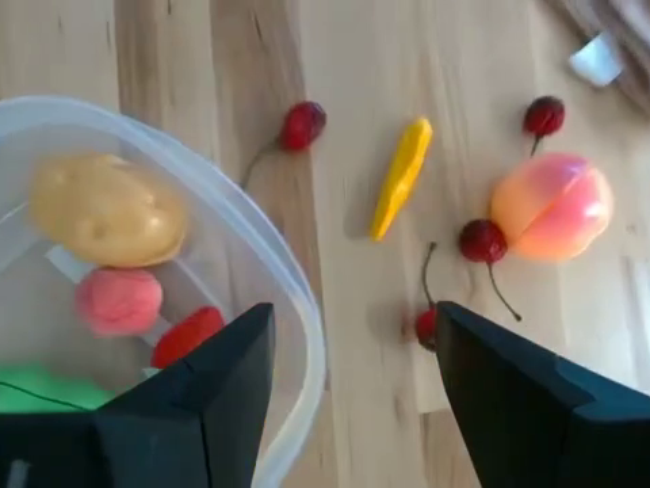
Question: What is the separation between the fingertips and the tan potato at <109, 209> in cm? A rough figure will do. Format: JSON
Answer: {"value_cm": 11}

